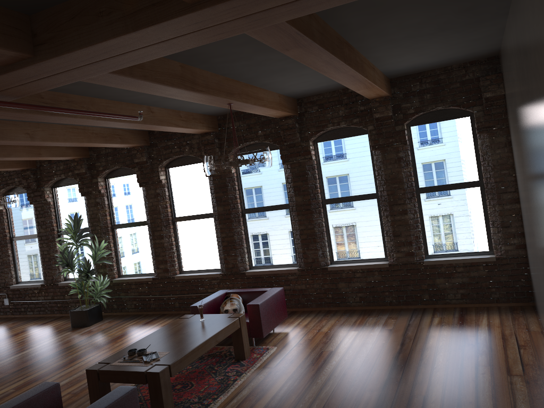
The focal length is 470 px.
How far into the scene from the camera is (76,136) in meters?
7.06

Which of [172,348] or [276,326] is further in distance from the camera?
[276,326]

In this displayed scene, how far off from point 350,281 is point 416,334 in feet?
5.25

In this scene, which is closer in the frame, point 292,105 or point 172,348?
point 172,348

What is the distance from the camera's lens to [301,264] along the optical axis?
7.66 m

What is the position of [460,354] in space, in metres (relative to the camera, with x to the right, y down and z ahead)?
(2.03, 1.86, 5.08)

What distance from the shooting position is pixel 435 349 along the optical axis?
209 inches

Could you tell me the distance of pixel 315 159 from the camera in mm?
7557

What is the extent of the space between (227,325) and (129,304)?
14.1 feet

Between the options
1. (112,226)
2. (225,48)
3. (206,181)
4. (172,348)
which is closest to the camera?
(225,48)

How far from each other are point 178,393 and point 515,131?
480 centimetres

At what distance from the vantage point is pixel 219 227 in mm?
8200

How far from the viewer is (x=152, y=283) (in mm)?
8828

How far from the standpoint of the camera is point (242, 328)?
19.0 ft

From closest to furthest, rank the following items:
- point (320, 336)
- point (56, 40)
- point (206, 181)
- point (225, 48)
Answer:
1. point (56, 40)
2. point (225, 48)
3. point (320, 336)
4. point (206, 181)

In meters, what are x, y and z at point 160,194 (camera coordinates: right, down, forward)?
(-2.06, 0.22, 8.68)

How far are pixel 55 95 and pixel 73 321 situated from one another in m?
5.25

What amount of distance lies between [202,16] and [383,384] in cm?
384

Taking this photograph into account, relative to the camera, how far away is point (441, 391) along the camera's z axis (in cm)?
433

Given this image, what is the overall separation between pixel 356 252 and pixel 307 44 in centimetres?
453

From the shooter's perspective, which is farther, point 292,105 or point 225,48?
point 292,105

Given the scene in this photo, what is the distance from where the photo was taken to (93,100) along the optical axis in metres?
5.44

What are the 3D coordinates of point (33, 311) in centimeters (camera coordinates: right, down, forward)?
(-514, 279, 1014)
